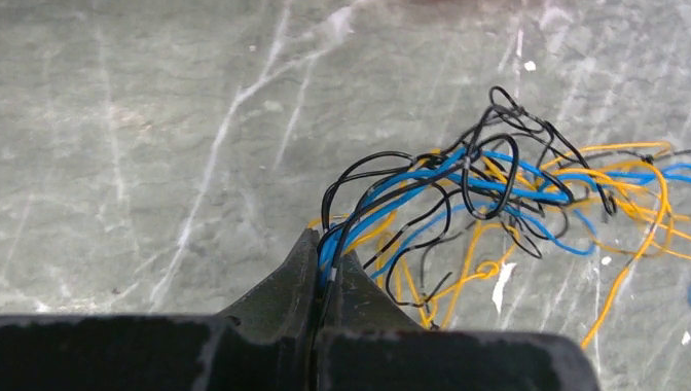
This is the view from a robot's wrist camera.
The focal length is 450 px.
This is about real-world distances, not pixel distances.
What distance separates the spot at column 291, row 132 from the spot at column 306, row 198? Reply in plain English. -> In the real scene, the spot at column 291, row 132 and the spot at column 306, row 198 are separated by 1.4 inches, point to point.
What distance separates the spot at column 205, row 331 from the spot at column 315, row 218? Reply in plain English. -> In the real scene, the spot at column 205, row 331 and the spot at column 315, row 218 are separated by 7.8 inches, point to point.
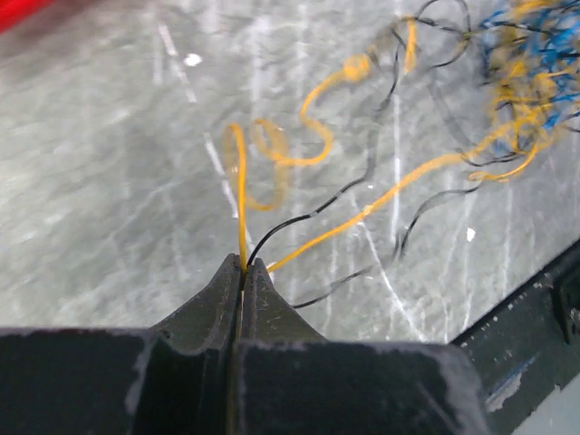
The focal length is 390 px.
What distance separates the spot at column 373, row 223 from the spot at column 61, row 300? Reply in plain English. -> In the real scene, the spot at column 373, row 223 and the spot at column 61, row 300 are separated by 7.6 inches, point to point.
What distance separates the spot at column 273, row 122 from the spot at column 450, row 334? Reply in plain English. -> In the real scene, the spot at column 273, row 122 and the spot at column 450, row 334 are separated by 8.7 inches, point to point.
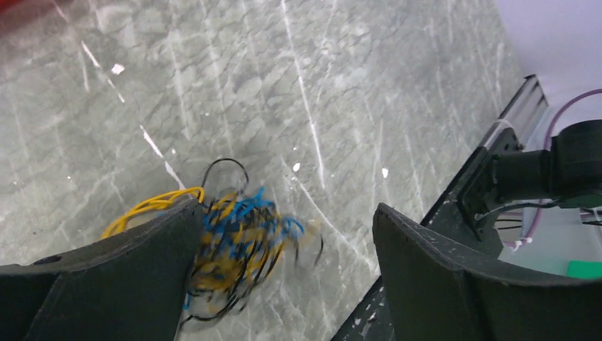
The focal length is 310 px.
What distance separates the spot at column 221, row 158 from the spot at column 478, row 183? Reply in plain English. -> In the real scene, the spot at column 221, row 158 and the spot at column 478, row 183 are separated by 13.2 inches, point to point.
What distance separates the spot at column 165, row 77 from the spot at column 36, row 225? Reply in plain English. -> In the real scene, the spot at column 165, row 77 and the spot at column 36, row 225 are separated by 4.5 inches, point to point.
